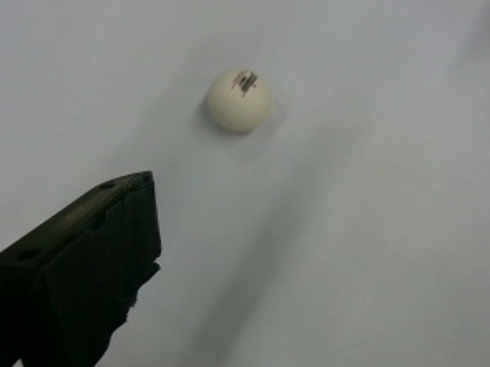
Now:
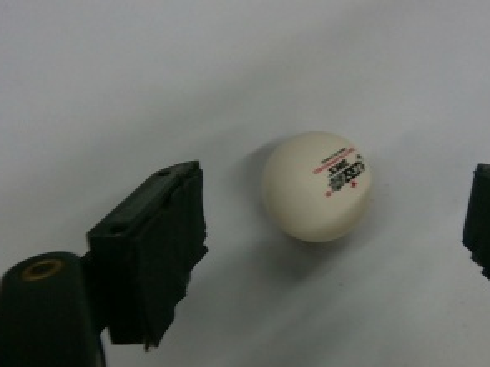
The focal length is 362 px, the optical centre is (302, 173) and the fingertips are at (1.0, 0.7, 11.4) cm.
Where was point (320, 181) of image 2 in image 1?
[237, 90]
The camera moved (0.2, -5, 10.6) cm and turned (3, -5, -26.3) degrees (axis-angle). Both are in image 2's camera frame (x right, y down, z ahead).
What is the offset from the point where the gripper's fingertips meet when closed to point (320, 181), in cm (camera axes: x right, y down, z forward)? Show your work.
In image 1: (237, 90)
Lens distortion: small
With the camera's turn undone = (237, 90) rotated by (-3, 5, 26.3) degrees = (307, 97)
Disparity in y = 97 − 181 = -84 px
Pixels from centre = 97 − 173 = -76 px
Depth = (focal length × move down − pixels from centre × move ahead) ÷ disparity = (362 × (-5) − (-76) × 10.6) ÷ (-84) = (-1810 − (-805.6)) ÷ (-84) = -1004.4 ÷ (-84) = 12.0 cm
Right of the camera = (x − centre x) × depth ÷ focal length = (320 − 302) × 12.0 ÷ 362 = 0.6 cm
Down from the camera = (y − centre y) × depth ÷ focal length = (181 − 173) × 12.0 ÷ 362 = 0.3 cm
Offset = (right, down, depth) − fingertips = (0.6, 0.3, 12.0) − (1.0, 0.7, 11.4) = (-0.4, -0.4, 0.6) cm
Between the fingers? maybe
